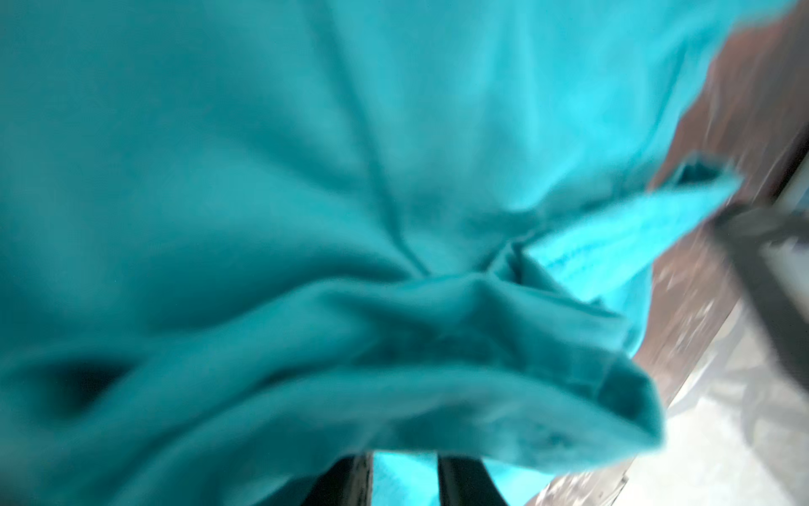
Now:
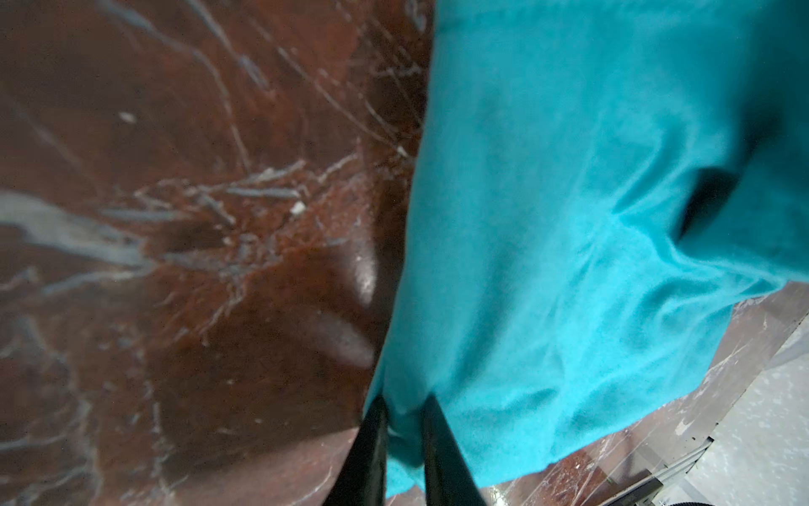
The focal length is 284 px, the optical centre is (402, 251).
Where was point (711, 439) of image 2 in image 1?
[624, 481]
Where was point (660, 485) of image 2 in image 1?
out of view
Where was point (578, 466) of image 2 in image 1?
out of view
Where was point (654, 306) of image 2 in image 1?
out of view
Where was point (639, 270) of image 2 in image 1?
out of view
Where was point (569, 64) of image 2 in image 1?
out of view
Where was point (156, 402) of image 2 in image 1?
out of view
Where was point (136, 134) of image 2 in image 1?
out of view
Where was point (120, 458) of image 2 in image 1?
out of view
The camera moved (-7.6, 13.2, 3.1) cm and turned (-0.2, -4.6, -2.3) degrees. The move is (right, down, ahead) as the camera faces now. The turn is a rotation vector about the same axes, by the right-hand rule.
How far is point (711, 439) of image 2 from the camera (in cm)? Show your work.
Match in image 1: (624, 481)
Lens distortion: small, but non-square pixels can throw off triangulation
Depth by eye: about 50.8 cm
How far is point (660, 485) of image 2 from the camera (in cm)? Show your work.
Match in image 1: out of view, so can't triangulate
Depth by eye: about 38.4 cm
